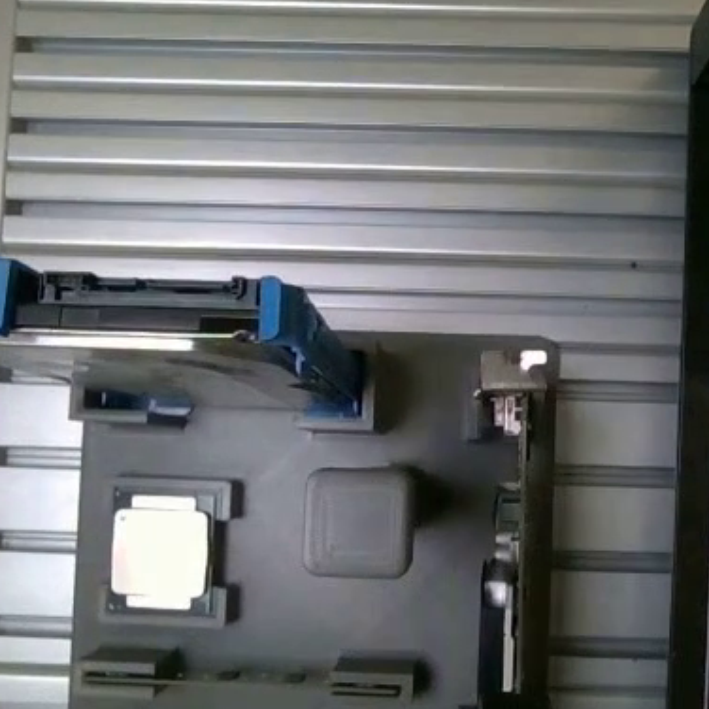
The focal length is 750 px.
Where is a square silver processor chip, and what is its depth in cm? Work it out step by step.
Location: (159, 544)
Opposite edges: (160, 496), (160, 608)
Size in the image = 608 - 496 = 112 px
Physical size ≈ 4.9 cm
Distance = focal length * physical size / size in the image = 750 * 4.9 / 112 = 32.8 cm
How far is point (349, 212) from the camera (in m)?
0.356
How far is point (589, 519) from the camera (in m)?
0.346
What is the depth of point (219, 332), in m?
0.193
